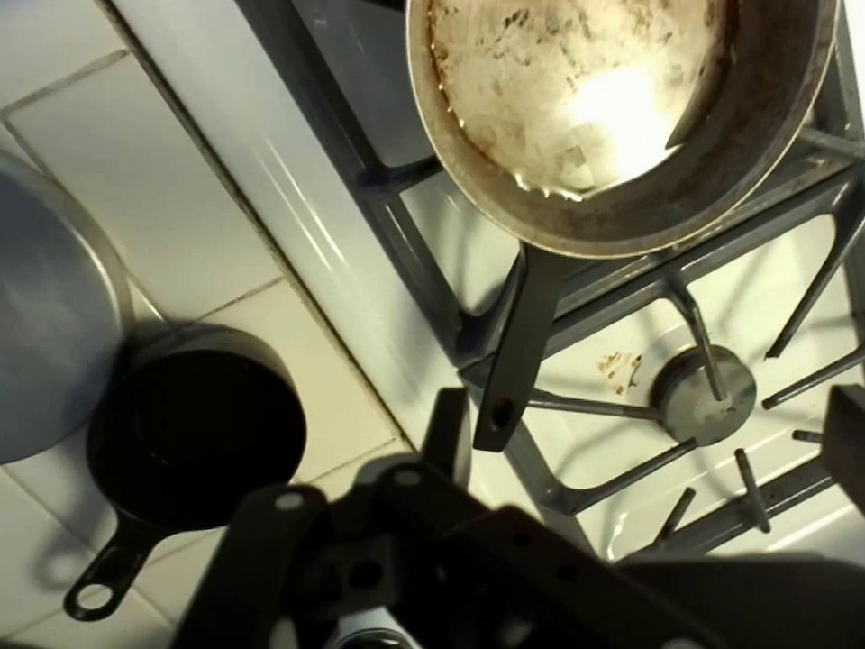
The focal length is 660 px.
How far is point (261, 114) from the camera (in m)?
0.294
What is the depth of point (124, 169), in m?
0.287
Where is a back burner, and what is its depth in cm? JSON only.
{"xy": [703, 397], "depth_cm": 42.1}
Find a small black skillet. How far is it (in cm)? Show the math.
Pixel: (199, 425)
Edges: (106, 397), (205, 528)
Apparent size = √((205 − 106)² + (528 − 397)²) = 164 px
Physical size ≈ 7.7 cm
Depth = focal length × physical size ÷ apparent size = 660 × 7.7 ÷ 164 = 31.0 cm
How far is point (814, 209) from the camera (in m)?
0.376
